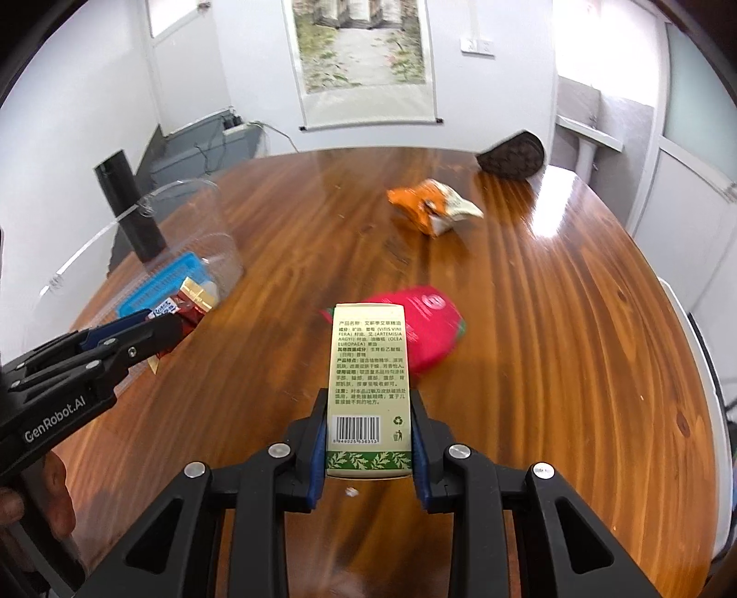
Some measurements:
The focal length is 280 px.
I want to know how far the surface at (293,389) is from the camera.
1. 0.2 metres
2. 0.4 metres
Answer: 1. 0.2 metres
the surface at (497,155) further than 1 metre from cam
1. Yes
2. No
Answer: 2. No
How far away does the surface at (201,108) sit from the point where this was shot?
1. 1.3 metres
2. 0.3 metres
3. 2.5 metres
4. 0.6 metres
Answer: 1. 1.3 metres
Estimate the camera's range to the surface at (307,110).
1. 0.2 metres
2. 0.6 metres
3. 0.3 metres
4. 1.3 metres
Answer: 4. 1.3 metres
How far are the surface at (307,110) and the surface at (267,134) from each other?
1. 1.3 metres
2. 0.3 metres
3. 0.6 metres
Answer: 2. 0.3 metres
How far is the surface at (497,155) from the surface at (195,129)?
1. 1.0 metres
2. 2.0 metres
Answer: 2. 2.0 metres
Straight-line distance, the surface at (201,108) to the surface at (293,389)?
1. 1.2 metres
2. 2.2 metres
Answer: 2. 2.2 metres
